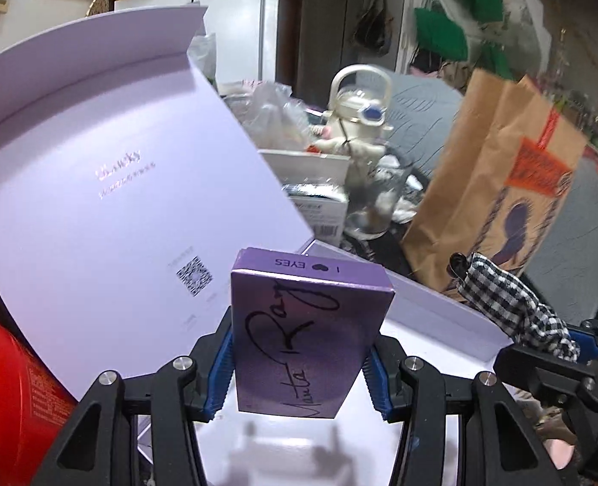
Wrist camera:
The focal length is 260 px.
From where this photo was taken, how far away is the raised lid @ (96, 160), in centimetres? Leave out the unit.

12

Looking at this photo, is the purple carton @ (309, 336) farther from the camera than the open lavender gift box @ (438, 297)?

nope

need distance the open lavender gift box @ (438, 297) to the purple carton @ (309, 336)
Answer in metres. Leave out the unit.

0.16

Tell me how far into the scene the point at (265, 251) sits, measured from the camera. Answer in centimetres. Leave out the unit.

8

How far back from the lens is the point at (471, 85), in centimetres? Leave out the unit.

16

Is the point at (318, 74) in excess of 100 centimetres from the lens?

yep

